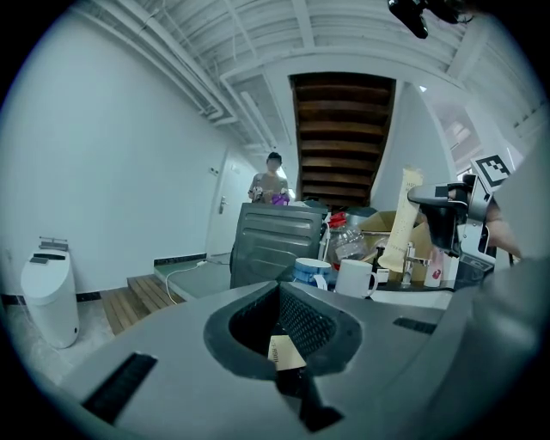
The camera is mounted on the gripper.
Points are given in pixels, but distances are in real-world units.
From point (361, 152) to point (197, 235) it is 2.78m.
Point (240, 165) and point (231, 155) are 0.34m apart.
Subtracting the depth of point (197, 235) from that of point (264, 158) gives 1.66m.
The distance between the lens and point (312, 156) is 1.96m.
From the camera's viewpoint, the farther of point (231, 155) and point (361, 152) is point (231, 155).
